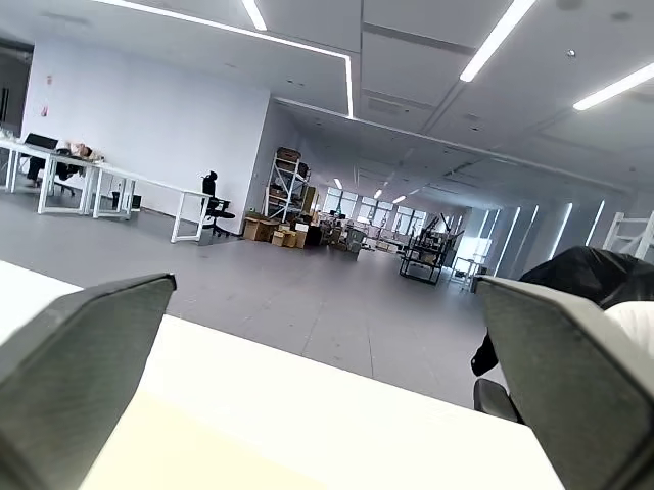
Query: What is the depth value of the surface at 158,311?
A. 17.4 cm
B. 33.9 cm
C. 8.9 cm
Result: C
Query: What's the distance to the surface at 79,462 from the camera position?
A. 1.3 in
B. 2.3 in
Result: B
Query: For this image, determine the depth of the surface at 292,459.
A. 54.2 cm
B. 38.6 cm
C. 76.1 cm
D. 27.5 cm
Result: D
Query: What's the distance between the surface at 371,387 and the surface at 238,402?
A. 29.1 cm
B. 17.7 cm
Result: B
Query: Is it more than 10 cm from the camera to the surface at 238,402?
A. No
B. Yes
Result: B
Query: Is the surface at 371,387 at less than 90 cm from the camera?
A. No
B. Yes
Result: B
